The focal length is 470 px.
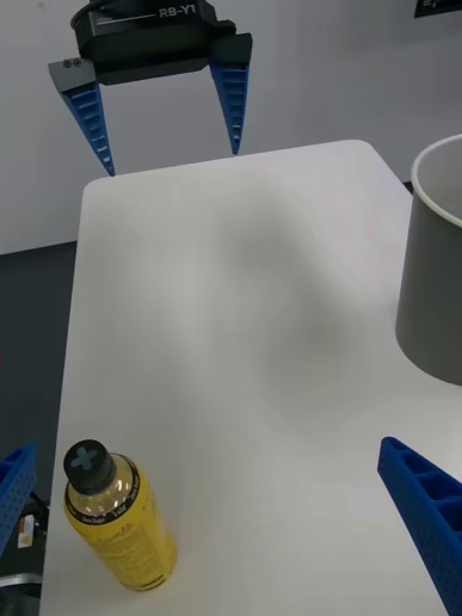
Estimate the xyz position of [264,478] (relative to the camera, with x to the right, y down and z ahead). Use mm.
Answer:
(36, 182, 499)

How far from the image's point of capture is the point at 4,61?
1.483 meters

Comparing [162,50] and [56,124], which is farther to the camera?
[56,124]

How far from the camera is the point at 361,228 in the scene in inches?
31.32

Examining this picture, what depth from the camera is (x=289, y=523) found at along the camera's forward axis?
46.4 centimetres

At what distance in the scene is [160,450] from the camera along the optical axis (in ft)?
1.723

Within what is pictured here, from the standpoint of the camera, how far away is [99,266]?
76.3cm

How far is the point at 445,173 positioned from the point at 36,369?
1.420 m

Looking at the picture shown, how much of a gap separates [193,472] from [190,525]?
0.058 meters

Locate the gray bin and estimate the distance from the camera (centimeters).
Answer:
(459,257), 44.0 centimeters

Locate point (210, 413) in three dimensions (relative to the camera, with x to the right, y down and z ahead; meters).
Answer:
(-0.024, 0.126, 0.558)

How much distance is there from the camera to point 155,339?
64.5cm

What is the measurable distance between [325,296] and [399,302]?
0.113m

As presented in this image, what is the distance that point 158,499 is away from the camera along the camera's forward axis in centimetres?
48.4

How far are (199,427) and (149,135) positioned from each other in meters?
1.471

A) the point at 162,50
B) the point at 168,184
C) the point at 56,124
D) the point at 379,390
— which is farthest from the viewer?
the point at 56,124

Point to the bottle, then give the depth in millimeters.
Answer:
[117, 521], 317 millimeters

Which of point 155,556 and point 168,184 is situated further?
point 168,184

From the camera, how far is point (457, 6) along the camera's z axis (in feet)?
4.483
